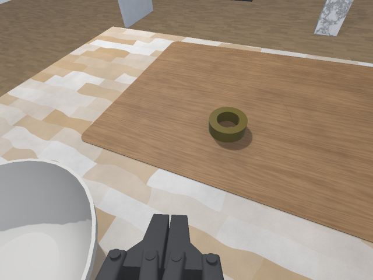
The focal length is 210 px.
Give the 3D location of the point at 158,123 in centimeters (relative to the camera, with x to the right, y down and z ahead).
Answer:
(-4.3, -2.5, 32.0)

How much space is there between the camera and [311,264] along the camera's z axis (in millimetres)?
190

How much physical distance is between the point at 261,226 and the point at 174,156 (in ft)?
0.435

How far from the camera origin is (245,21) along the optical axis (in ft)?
7.577

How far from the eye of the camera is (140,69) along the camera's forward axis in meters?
0.430

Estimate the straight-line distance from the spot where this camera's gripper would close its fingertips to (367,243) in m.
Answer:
0.207

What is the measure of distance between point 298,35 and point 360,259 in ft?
7.670

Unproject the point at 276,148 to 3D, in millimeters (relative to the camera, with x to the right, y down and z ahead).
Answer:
(120, 12, 275)

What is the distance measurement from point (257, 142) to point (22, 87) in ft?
1.519

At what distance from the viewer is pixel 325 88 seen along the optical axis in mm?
349

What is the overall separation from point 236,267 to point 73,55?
544 millimetres

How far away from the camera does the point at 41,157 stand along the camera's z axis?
294mm

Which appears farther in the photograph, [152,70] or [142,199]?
[152,70]

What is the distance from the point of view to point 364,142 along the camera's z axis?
10.75 inches

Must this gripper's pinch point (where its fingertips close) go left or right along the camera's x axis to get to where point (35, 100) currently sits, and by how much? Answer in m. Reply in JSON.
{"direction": "left", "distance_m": 0.273}

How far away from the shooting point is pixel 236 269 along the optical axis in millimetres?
191

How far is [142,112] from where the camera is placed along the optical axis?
0.341 metres

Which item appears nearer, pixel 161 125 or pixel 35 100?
pixel 161 125

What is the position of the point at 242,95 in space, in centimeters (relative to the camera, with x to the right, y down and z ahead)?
(9.6, -7.6, 35.2)

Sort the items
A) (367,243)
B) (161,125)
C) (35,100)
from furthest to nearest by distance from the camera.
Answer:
(35,100) → (161,125) → (367,243)

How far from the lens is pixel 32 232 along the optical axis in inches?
8.72

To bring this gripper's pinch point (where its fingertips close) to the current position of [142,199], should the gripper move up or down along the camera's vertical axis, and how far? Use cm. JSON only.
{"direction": "down", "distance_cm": 2.2}

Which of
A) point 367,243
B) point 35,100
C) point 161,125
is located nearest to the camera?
point 367,243

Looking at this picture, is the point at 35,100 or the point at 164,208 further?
the point at 35,100

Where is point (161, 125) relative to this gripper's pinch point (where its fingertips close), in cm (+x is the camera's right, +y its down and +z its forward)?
(-3.0, -7.0, 20.0)

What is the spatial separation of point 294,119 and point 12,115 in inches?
18.51

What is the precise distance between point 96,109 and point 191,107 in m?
0.164
